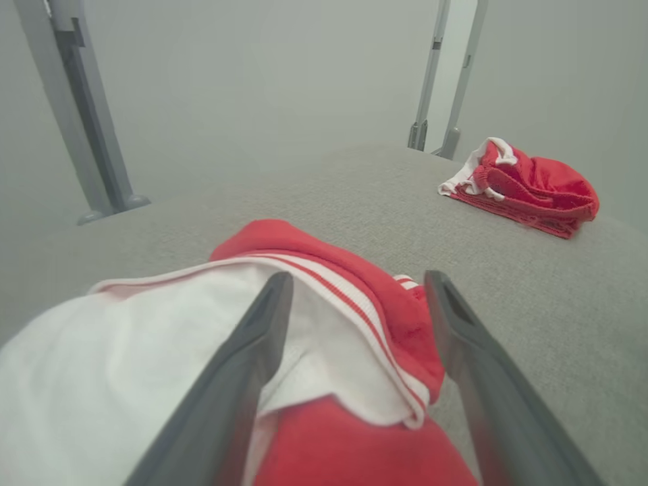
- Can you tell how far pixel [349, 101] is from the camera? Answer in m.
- 0.876m.
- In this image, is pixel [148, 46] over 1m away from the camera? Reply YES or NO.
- NO.
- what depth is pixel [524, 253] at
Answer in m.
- 0.282m.
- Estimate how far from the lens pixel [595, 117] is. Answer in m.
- 0.814m.
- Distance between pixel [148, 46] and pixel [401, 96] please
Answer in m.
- 0.739m.
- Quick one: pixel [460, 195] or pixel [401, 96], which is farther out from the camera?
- Pixel [401, 96].
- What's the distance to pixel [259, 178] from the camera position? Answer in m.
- 0.396m.
